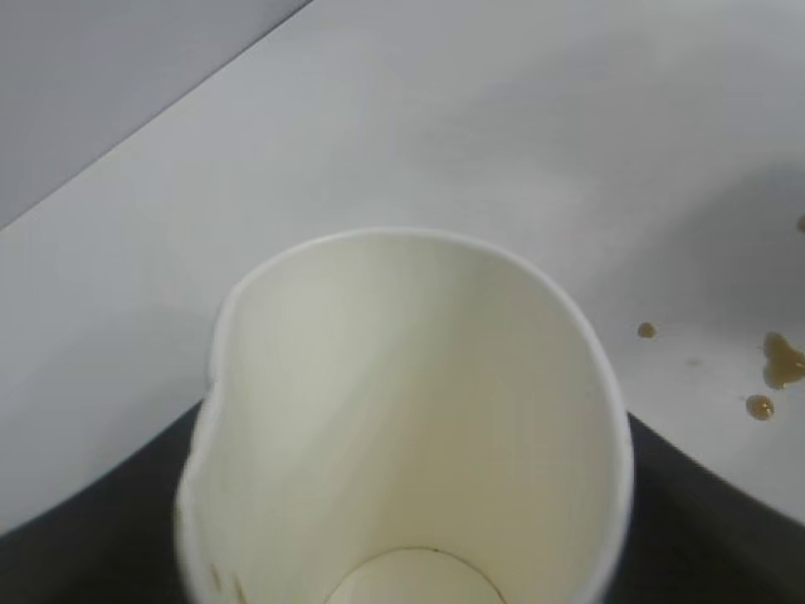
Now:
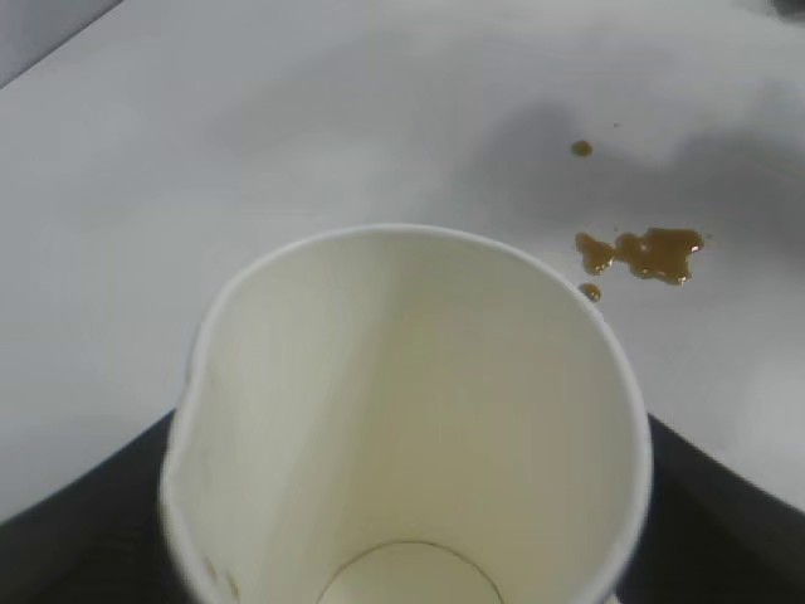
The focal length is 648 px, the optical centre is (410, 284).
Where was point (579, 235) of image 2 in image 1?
[769, 335]
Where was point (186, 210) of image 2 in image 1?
[366, 215]
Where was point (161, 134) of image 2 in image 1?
[360, 126]
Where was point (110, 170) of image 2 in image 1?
[309, 158]
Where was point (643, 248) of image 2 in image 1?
out of view
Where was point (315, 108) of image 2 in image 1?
[512, 119]
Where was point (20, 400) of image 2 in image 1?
[206, 369]
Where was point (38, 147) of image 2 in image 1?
[255, 123]
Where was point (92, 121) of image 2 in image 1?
[304, 102]
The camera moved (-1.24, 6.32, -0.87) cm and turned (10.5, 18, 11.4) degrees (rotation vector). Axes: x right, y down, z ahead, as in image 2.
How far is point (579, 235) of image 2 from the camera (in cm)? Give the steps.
In image 1: (769, 335)
Lens distortion: small
With the camera's turn undone = (769, 335) rotated by (-10.5, -18, -11.4) degrees = (555, 398)
Shift in y = 398 − 235 = 163 px
Pixels from centre = 398 − 284 = 114 px
Depth = (focal length × move down − pixels from centre × move ahead) ÷ shift = (648 × 6.32 − 114 × (-0.87)) ÷ 163 = (4095.36 − (-99.18)) ÷ 163 = 4194.54 ÷ 163 = 25.7 cm
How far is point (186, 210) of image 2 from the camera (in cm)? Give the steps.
In image 1: (366, 215)
Lens distortion: small
With the camera's turn undone = (366, 215) rotated by (-10.5, -18, -11.4) degrees = (149, 366)
Shift in y = 366 − 210 = 156 px
Pixels from centre = 366 − 284 = 82 px
Depth = (focal length × move down − pixels from centre × move ahead) ÷ shift = (648 × 6.32 − 82 × (-0.87)) ÷ 156 = (4095.36 − (-71.34)) ÷ 156 = 4166.7 ÷ 156 = 26.7 cm
